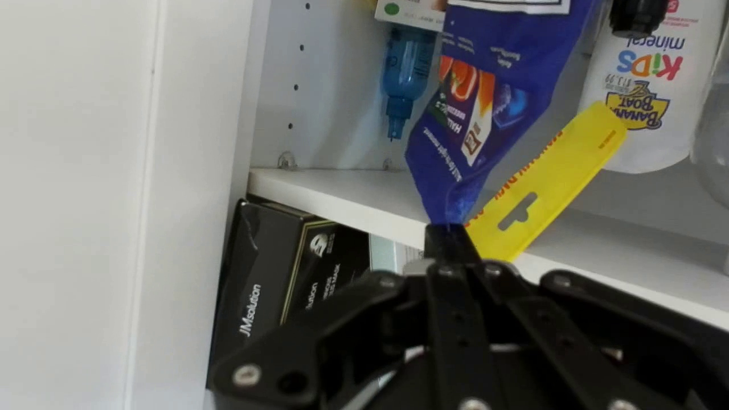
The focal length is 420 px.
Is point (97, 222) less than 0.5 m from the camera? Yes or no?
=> yes
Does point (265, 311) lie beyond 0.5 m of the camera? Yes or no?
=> no
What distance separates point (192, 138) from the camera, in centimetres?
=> 23 cm
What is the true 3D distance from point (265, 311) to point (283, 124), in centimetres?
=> 15 cm
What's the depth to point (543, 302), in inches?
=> 4 in
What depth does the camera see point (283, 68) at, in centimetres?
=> 33 cm
